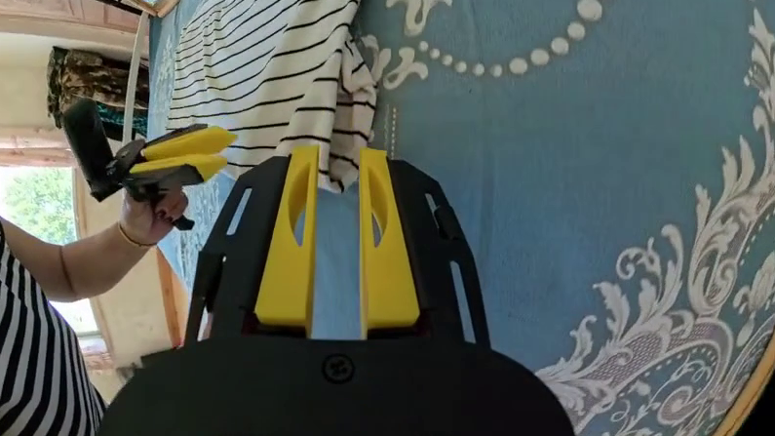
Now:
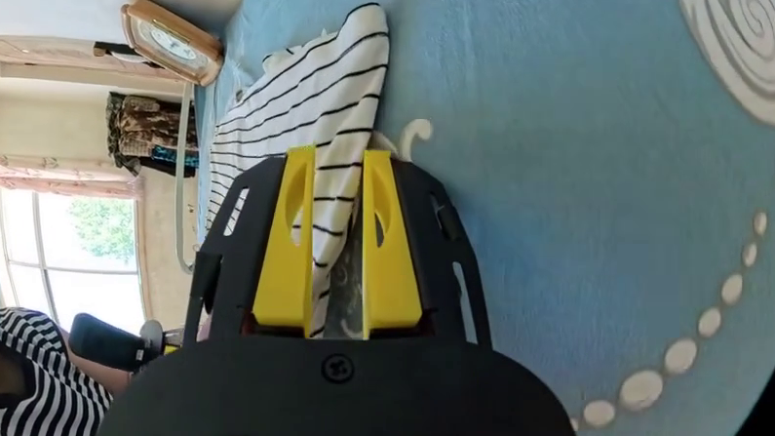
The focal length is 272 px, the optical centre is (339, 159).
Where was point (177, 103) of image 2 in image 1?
[122, 60]
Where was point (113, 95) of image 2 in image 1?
[56, 49]
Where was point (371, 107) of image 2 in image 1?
out of view
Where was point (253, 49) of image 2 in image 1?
out of view
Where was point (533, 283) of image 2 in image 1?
out of view
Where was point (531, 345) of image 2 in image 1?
out of view
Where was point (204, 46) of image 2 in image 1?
out of view
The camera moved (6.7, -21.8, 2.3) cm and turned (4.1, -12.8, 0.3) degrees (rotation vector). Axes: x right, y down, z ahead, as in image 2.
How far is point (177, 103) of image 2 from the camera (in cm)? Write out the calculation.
Match in image 1: (122, 60)
Lens distortion: too large to triangulate
Depth ≈ 242.8 cm
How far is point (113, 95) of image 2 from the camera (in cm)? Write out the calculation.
Match in image 1: (56, 49)
Lens distortion: too large to triangulate
Depth ≈ 214.6 cm
